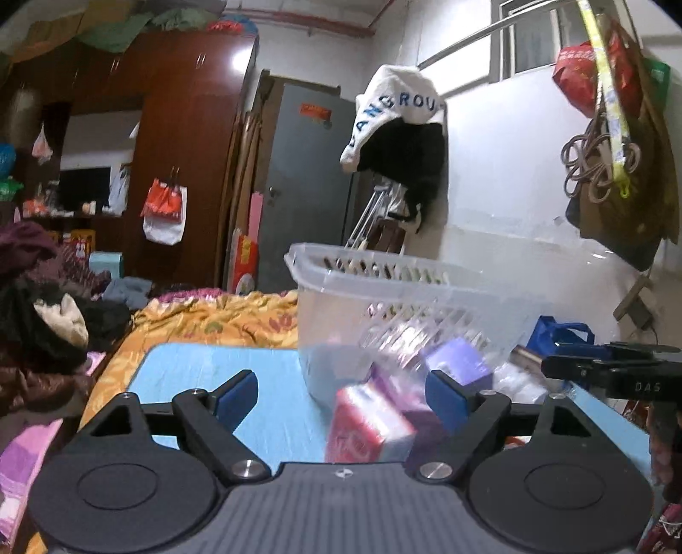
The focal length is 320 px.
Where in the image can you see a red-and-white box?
[366,426]

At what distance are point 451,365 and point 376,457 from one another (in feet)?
0.32

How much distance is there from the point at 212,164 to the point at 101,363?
1.83 metres

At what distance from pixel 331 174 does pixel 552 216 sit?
86.41 inches

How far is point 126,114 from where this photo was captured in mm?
2029

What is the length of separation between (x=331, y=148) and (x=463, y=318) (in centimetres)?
271.5

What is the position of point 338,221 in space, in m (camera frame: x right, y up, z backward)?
(-0.024, 0.741, -2.837)

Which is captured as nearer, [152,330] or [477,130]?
[152,330]

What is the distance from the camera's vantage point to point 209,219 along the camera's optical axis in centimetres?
220.6

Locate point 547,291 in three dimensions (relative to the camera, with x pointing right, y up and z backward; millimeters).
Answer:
(635, 34, -828)

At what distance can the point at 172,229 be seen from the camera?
81.79 inches

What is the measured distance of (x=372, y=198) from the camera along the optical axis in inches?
80.09

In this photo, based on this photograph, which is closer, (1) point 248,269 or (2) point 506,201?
(2) point 506,201

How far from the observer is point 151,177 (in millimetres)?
1973

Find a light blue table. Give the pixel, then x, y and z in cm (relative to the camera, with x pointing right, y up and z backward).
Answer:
(204, 366), at (-14.7, -6.9, -31.8)

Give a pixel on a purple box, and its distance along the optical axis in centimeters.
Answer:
(458, 362), 21.1 centimeters

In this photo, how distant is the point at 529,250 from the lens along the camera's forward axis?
91.1 cm

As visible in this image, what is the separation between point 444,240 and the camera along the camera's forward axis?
1394 mm

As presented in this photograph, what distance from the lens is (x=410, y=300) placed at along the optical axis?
243 mm

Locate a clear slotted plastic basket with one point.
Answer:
(383,293)
